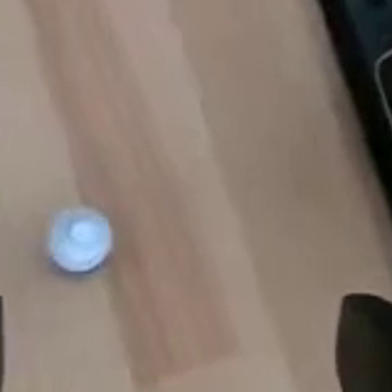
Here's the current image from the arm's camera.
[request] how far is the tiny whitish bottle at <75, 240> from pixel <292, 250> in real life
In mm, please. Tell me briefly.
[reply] About 84 mm apart.
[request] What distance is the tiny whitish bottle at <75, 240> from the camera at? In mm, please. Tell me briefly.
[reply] About 213 mm.
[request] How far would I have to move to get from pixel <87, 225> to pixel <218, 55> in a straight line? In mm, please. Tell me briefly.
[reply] Approximately 88 mm.
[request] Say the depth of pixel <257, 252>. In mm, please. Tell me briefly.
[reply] Approximately 266 mm.
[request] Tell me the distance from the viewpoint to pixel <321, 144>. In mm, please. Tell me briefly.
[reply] It's about 277 mm away.
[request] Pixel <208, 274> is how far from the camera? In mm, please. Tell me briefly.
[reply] Close to 261 mm.
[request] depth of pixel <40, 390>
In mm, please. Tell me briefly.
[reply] Maybe 243 mm.
